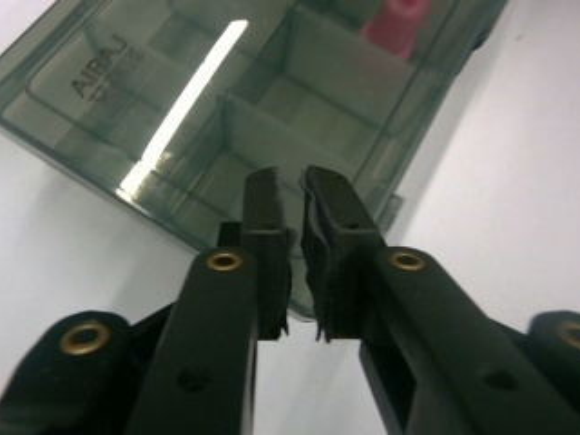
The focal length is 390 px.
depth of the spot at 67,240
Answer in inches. approximately 6.0 inches
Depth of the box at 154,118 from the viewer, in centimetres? approximately 12.7 centimetres
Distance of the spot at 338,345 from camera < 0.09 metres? no
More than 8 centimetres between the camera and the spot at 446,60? yes
